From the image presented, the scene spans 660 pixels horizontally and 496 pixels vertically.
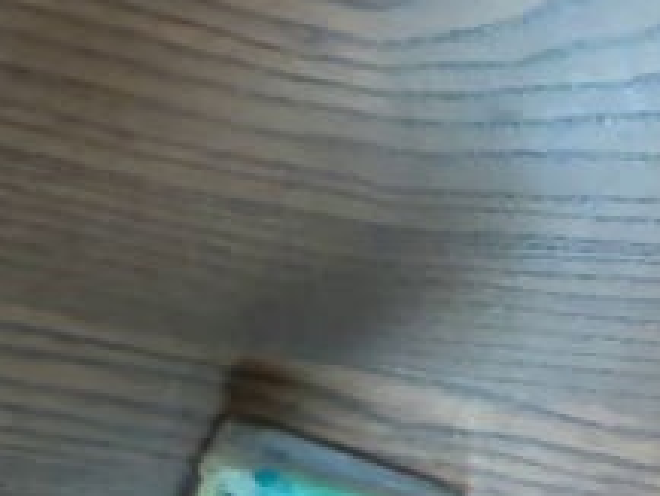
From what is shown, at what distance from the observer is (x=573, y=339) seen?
27.5 cm

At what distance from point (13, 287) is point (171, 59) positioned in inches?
2.84

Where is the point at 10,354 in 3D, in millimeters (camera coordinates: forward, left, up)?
(279, 81, -28)

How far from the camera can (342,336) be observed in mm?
276

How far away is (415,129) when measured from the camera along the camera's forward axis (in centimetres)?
26.7

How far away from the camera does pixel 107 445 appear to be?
0.283 metres

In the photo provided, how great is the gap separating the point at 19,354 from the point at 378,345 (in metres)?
0.093

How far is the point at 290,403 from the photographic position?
0.280 m

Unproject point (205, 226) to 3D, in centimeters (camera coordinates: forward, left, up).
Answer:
(27.2, 3.1, 0.6)

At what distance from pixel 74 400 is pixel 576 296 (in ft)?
0.454

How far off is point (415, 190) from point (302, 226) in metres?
0.032

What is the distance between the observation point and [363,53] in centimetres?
26.4

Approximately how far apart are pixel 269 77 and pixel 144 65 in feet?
0.102

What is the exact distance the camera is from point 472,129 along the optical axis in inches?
10.47

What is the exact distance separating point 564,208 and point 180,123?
10.4 centimetres

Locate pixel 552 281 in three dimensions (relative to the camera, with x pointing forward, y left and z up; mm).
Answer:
(272, -63, -9)

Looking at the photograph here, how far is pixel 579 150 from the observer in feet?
0.872

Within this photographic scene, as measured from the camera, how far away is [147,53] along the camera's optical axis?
265mm
